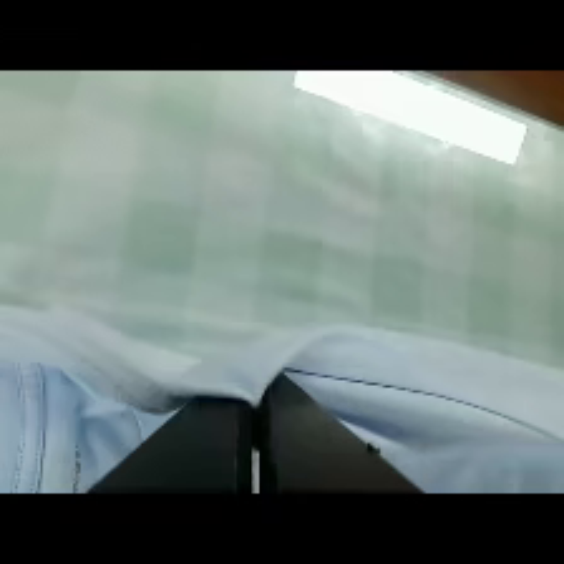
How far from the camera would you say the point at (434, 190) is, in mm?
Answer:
404 mm.
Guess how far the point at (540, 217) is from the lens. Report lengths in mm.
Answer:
441 mm.
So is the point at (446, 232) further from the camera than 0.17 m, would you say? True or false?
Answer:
True.
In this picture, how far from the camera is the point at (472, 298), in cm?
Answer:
40.3 cm.
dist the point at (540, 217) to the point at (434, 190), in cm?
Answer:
9.6 cm.
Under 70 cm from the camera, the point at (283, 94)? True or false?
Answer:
True.
